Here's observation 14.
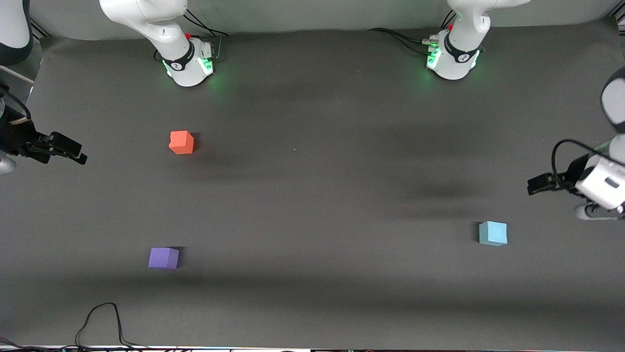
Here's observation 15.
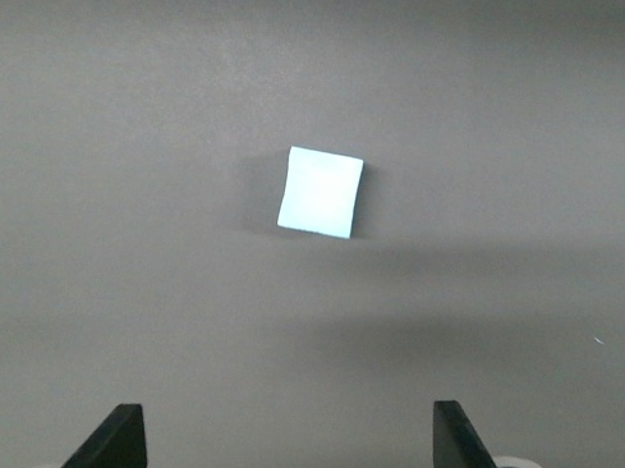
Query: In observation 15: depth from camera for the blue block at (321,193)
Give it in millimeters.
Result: 388mm
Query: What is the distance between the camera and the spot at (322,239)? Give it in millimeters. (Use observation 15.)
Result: 453mm
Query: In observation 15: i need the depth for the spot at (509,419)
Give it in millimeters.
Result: 473mm
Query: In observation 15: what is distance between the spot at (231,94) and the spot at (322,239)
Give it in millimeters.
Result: 151mm
